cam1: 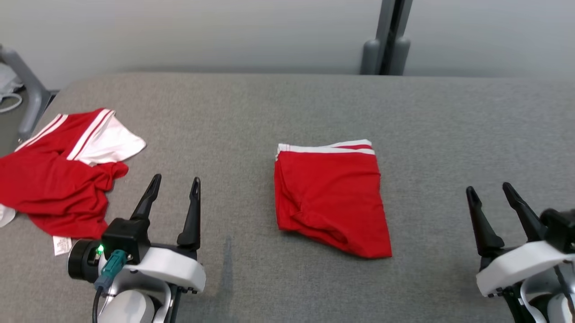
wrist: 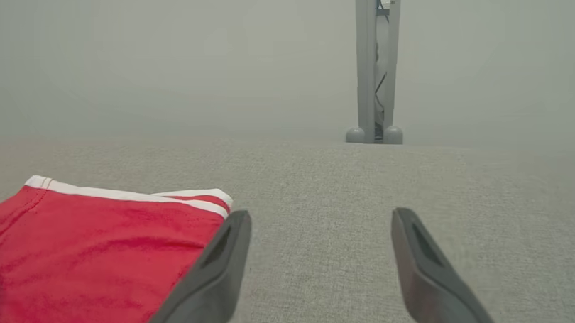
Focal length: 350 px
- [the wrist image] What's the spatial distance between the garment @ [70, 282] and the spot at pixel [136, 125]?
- about 26.9 inches
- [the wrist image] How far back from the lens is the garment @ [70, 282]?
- about 8.5 inches
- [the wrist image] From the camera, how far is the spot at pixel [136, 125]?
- about 33.3 inches
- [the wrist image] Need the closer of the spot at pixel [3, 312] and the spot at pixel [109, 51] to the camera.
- the spot at pixel [3, 312]
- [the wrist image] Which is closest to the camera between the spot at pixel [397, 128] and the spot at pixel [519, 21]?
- the spot at pixel [519, 21]
